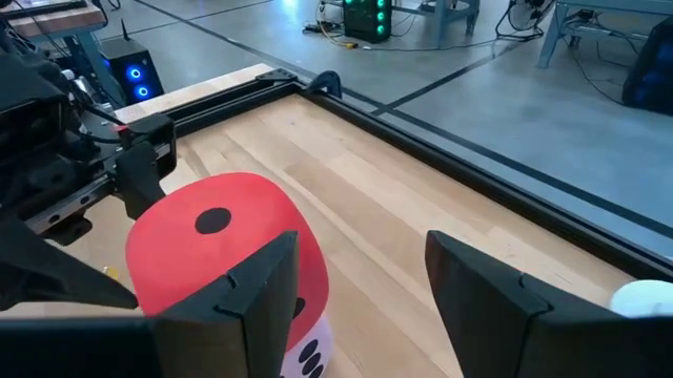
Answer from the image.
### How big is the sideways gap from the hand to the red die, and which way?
3 in to the left

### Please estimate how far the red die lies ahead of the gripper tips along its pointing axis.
About 2 in

